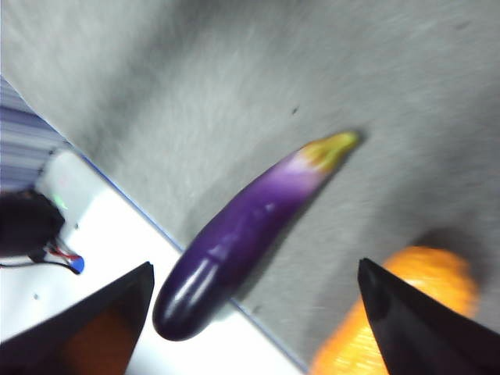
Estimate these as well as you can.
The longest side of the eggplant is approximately 170 millimeters.
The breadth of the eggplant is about 43 millimeters.
